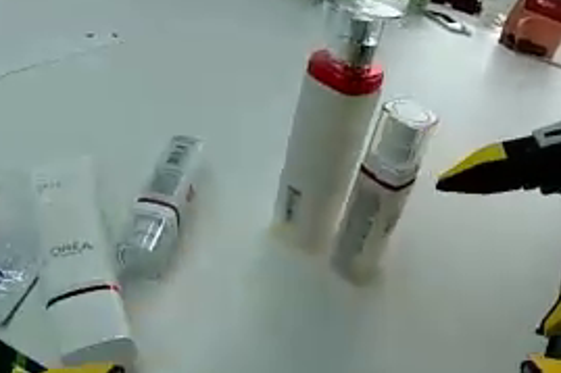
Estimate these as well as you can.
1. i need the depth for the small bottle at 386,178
24.5cm.
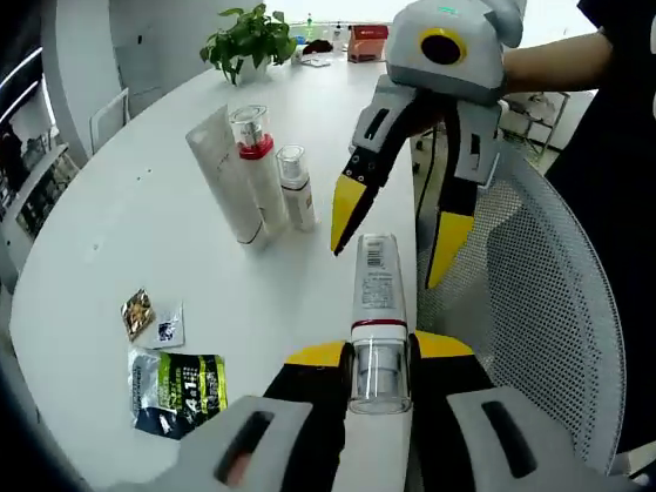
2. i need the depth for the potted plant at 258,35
63.9cm.
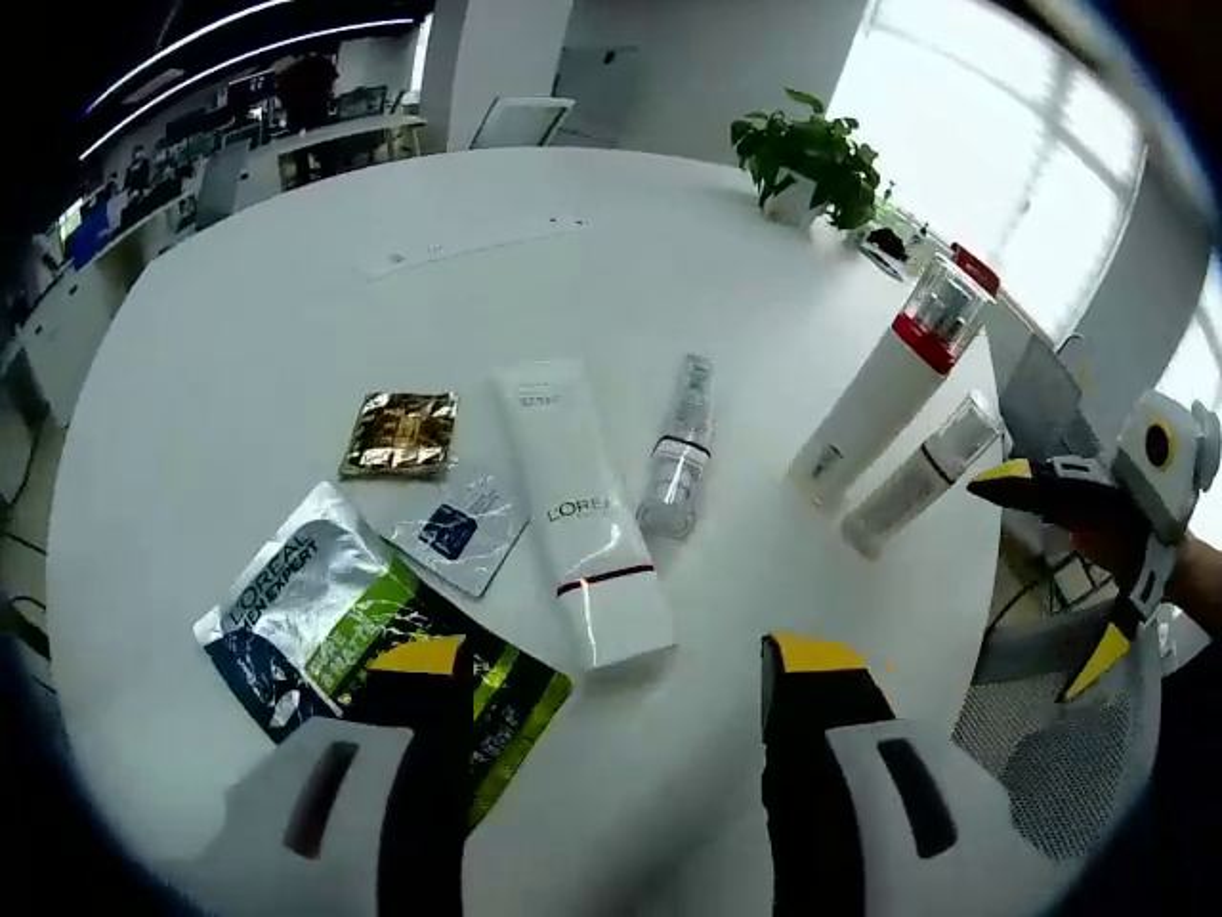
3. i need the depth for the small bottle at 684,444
20.8cm.
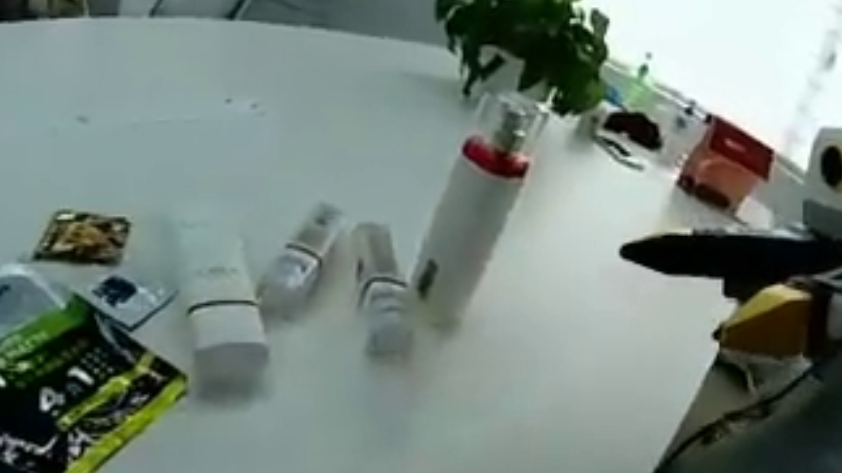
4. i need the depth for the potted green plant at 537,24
90.6cm.
